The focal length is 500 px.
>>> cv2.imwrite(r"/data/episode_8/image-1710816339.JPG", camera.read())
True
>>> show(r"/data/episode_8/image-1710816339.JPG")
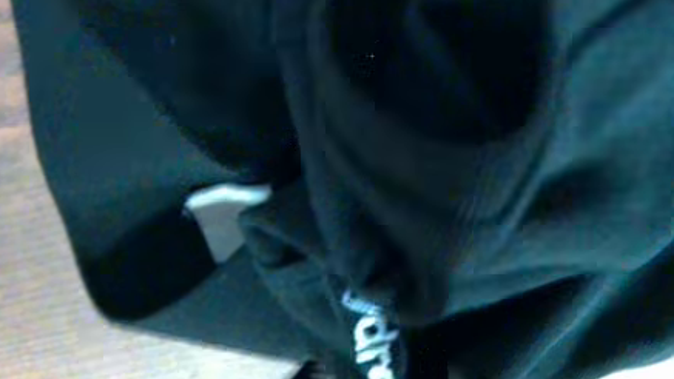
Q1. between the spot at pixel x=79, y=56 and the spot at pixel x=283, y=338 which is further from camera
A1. The spot at pixel x=283, y=338.

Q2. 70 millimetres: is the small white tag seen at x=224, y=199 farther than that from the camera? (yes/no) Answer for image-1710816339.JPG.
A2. Yes.

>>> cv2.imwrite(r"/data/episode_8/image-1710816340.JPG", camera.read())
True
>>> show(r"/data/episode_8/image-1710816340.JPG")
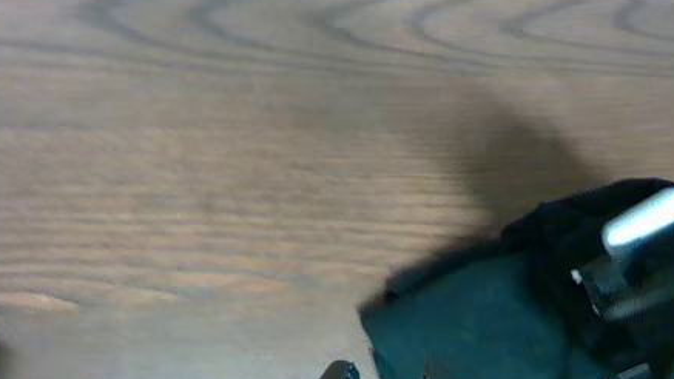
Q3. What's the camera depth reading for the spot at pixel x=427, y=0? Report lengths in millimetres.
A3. 507 millimetres.

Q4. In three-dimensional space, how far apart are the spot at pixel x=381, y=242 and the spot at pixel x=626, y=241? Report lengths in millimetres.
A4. 244 millimetres.

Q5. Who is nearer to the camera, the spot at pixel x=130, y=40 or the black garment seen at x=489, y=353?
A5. The black garment seen at x=489, y=353.

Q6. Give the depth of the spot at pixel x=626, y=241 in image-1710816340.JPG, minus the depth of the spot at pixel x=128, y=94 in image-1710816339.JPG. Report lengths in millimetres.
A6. 59 millimetres.

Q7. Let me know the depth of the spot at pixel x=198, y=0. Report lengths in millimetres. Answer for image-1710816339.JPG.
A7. 134 millimetres.

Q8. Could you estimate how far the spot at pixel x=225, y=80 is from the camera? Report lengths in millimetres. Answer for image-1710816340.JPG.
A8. 453 millimetres.

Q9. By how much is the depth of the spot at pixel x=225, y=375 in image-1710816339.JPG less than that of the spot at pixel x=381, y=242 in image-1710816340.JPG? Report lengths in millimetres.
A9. 230 millimetres.

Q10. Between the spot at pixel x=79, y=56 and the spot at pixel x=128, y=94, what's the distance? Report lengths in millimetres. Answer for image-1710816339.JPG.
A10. 15 millimetres.

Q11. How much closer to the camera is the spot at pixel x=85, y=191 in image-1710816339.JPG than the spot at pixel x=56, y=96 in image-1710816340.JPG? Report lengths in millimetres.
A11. 274 millimetres.

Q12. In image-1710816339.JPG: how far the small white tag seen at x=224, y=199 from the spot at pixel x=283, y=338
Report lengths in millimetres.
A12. 53 millimetres.

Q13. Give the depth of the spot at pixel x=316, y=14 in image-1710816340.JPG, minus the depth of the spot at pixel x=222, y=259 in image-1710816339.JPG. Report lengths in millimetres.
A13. 319 millimetres.

